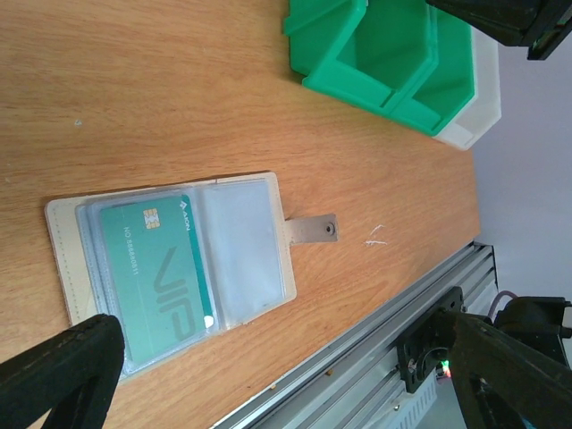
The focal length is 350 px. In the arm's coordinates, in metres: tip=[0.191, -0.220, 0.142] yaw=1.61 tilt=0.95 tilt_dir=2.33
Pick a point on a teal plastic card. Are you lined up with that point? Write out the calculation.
Teal plastic card: at (149, 236)
Where the gripper would land if lowered vertically: (110, 292)
Gap right in the image ≈ 0.019 m
Gap up in the image ≈ 0.030 m
Image right, in the arm's axes = (cos(yaw), sin(yaw)) = (cos(1.61), sin(1.61)) = (-0.039, 0.999)
Image up, in the arm's axes = (-sin(yaw), cos(yaw)) = (-0.999, -0.039)
Move = gap right × image right + gap up × image up = 0.019 × (-0.039, 0.999) + 0.030 × (-0.999, -0.039) = (-0.031, 0.018) m
New position = tip + move = (0.191, -0.220) + (-0.031, 0.018) = (0.160, -0.202) m
Length of the move = √((-0.031)² + 0.018²) = 0.036 m
Lined up (within 0.02 m)? 0.036 ≥ 0.02, so no
